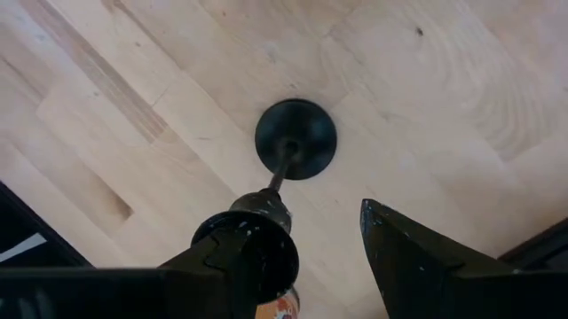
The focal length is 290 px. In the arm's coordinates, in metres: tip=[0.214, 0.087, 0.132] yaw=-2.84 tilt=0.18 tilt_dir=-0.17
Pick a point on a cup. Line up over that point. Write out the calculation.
Cup: pixel (251, 238)
Where the gripper would land: (325, 140)
Gap right in the picture: about -0.014 m
Gap up in the picture: about 0.008 m, ignoring height (the point only appears below the landing spot because of the viewpoint)
Picture right, in the arm's axes = (cos(yaw), sin(yaw)) = (cos(-2.84), sin(-2.84)) = (-0.955, -0.297)
Picture up, in the arm's axes = (-sin(yaw), cos(yaw)) = (0.297, -0.955)
Move = gap right * picture right + gap up * picture up = -0.014 * (-0.955, -0.297) + 0.008 * (0.297, -0.955) = (0.016, -0.003) m
Goal = tip + move = (0.214, 0.087) + (0.016, -0.003) = (0.230, 0.084) m
Distance to move = sqrt(0.016^2 + (-0.003)^2) = 0.016 m
Lined up to begin with (within 0.02 m)? 0.016 < 0.02, so yes
